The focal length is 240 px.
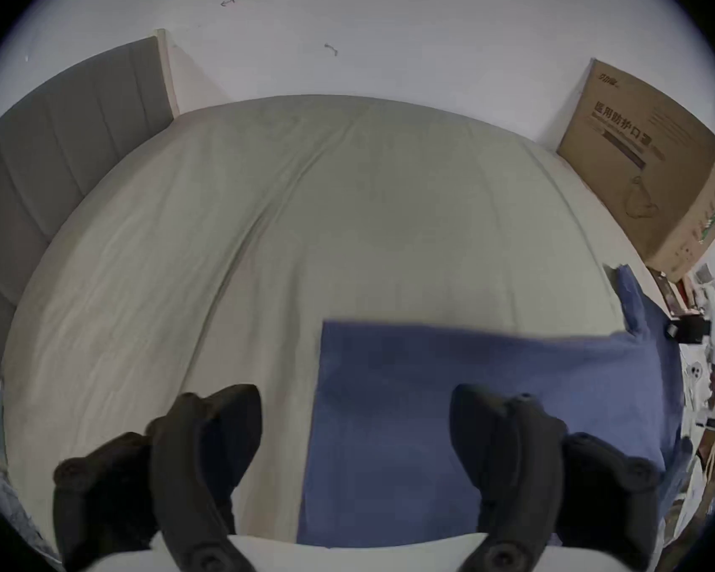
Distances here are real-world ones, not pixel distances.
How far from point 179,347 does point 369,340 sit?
152 millimetres

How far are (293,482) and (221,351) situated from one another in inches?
4.16

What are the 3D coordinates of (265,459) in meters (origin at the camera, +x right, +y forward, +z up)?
(-0.058, 0.119, -0.111)

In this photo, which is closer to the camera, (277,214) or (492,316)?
(492,316)

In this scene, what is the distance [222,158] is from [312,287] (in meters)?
0.312

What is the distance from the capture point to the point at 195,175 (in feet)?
0.948

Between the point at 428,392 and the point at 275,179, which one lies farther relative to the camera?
the point at 275,179

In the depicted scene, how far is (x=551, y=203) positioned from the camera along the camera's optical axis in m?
0.342

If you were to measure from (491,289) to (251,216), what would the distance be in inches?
10.20

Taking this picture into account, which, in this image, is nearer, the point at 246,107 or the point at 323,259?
the point at 323,259

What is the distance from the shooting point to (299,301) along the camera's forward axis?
7.32 inches

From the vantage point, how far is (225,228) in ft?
0.744

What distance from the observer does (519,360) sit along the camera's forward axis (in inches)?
6.65

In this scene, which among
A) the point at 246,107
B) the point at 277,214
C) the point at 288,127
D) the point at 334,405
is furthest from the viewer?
the point at 246,107

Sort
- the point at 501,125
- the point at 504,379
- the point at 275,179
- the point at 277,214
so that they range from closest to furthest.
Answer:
the point at 504,379, the point at 277,214, the point at 275,179, the point at 501,125

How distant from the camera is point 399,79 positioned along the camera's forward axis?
561 millimetres

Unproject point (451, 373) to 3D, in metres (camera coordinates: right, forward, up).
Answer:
(0.070, 0.161, -0.065)

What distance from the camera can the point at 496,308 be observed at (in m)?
0.197

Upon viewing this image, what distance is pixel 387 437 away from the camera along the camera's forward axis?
0.439ft

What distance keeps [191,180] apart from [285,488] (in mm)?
393

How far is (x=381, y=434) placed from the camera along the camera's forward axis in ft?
0.444

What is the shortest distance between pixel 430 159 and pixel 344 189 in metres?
0.184

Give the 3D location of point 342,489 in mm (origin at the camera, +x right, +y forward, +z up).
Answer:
(-9, 113, -126)
